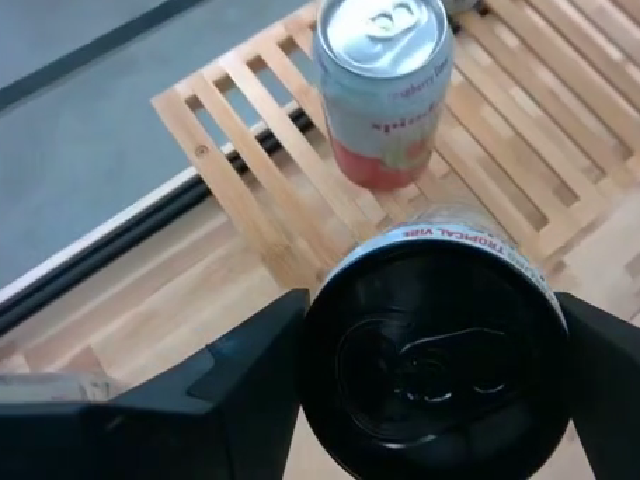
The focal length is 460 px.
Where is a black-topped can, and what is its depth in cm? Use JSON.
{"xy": [431, 351], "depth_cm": 8.7}
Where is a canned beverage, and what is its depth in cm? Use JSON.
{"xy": [385, 51], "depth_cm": 18.7}
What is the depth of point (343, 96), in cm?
19.5
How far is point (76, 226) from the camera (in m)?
1.317
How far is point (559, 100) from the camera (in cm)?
31.9
